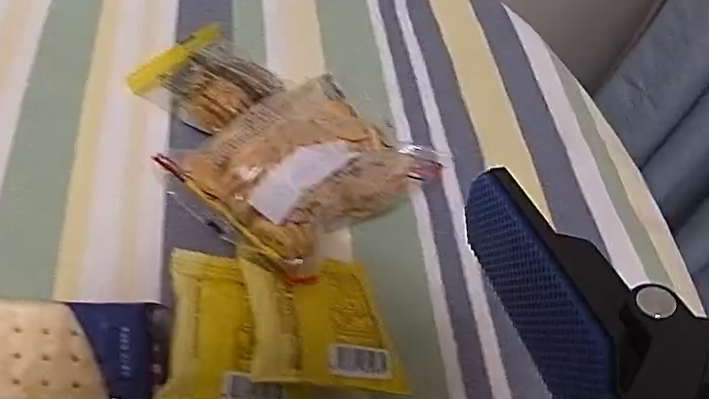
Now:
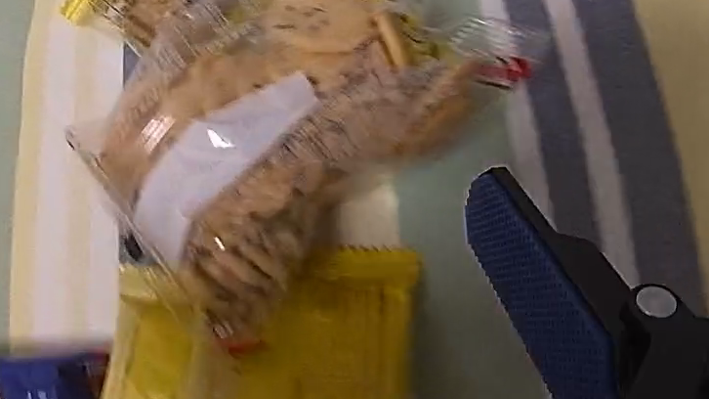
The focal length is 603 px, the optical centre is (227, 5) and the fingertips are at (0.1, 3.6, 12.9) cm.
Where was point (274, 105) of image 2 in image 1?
[325, 158]
